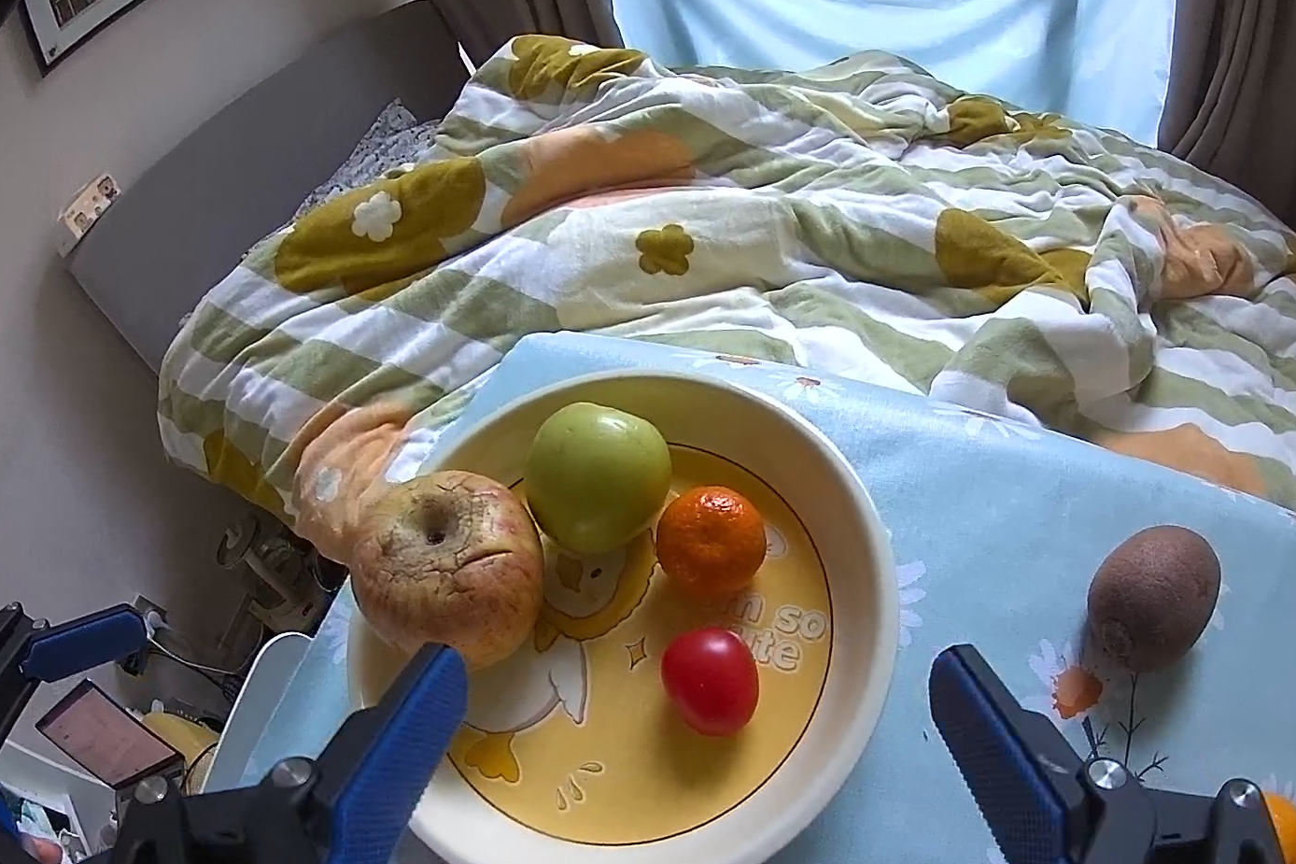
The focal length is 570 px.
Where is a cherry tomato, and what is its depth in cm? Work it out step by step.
Position in the image: (710, 673)
Opposite edges: (673, 701), (754, 660)
Size in pixels = √((754 - 673)² + (701 - 660)²) = 91 px
Real size ≈ 2.8 cm
Depth = focal length · real size / size in pixels = 570 · 2.8 / 91 = 17.5 cm
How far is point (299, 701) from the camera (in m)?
0.208
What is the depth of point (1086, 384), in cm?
39.1
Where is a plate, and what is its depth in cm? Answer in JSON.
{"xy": [575, 792], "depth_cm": 17.7}
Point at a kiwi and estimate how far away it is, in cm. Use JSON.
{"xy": [1150, 602], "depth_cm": 14.7}
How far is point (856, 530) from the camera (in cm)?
18.4
